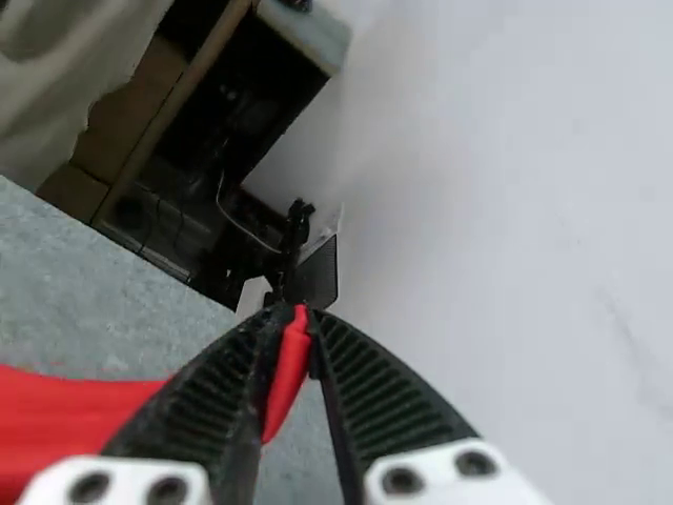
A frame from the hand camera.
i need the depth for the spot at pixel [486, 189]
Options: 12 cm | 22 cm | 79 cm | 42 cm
79 cm
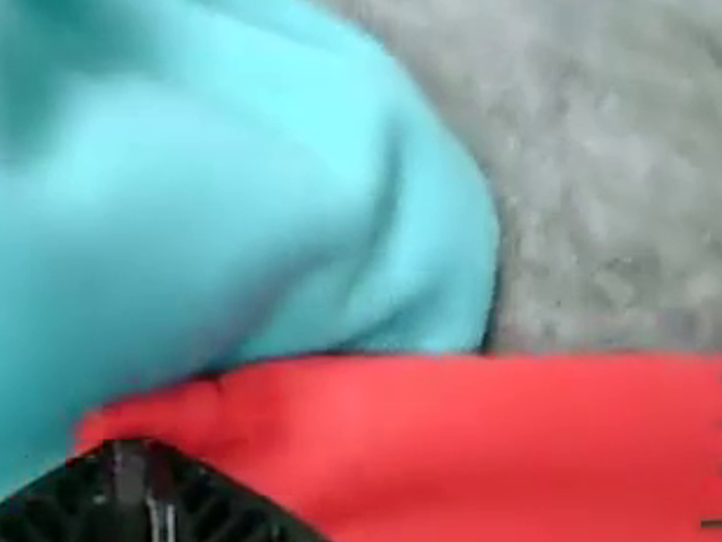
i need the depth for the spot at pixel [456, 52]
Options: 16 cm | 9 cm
16 cm
